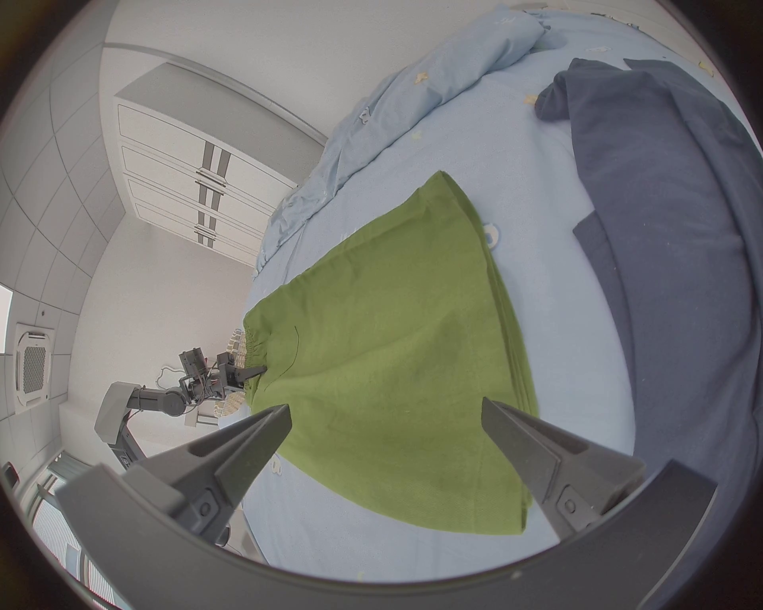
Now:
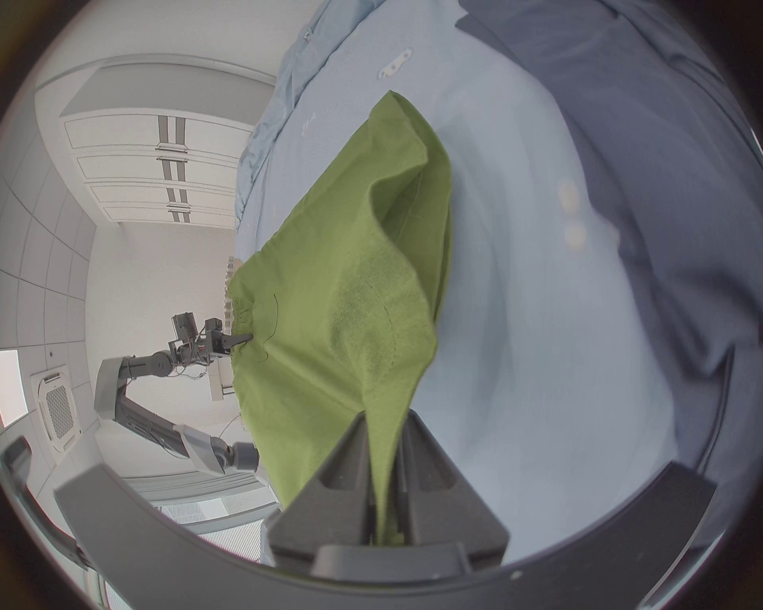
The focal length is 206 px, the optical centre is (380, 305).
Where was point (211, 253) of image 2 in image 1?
[226, 283]
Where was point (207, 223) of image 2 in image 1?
[229, 255]
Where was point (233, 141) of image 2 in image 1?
[273, 191]
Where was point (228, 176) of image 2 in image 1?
[260, 221]
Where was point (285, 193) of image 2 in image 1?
hidden
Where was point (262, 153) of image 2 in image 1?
[294, 225]
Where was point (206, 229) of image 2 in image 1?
[227, 259]
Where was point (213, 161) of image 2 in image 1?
[249, 203]
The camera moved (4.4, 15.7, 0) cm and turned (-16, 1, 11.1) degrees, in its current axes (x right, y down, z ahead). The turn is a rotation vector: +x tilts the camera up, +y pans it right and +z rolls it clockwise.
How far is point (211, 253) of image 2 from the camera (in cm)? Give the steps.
Match in image 1: (226, 283)
Lens distortion: too large to triangulate
Depth by eye ≈ 207.9 cm
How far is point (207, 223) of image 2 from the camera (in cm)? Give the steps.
Match in image 1: (229, 255)
Lens distortion: too large to triangulate
Depth by eye ≈ 180.3 cm
